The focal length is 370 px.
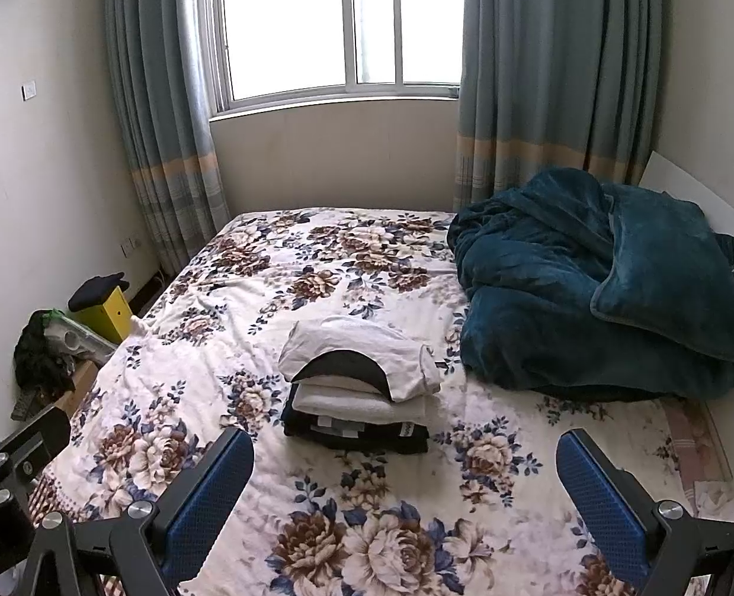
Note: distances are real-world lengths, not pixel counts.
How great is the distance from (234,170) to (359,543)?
193.9cm

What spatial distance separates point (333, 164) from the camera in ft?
5.825

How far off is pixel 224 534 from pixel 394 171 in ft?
5.287

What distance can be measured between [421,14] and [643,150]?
3.780 ft

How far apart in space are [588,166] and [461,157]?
1.846 ft

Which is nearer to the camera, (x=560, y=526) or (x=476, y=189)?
(x=560, y=526)

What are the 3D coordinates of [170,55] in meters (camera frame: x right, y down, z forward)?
(-1.046, -1.261, 1.403)

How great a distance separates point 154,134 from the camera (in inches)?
68.83

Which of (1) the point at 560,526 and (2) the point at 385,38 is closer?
(1) the point at 560,526

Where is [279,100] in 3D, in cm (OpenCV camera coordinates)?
(-49.6, -107.9, 178.1)

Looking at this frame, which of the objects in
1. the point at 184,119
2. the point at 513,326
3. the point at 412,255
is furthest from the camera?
the point at 184,119

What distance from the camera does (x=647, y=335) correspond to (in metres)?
0.631

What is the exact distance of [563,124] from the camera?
1286mm

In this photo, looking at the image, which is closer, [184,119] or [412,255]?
[412,255]

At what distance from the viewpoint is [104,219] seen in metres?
1.848

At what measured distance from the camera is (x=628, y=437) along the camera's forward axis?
66.9cm

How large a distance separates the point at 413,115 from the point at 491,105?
0.362 meters

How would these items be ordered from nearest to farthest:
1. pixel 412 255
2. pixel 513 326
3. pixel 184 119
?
pixel 513 326 < pixel 412 255 < pixel 184 119

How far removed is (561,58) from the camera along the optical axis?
3.653 ft

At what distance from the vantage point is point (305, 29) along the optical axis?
1.504 metres

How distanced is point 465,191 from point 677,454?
1.336 metres

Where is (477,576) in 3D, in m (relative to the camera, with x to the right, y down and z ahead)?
(0.187, 0.502, 0.506)

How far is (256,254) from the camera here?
4.702 ft
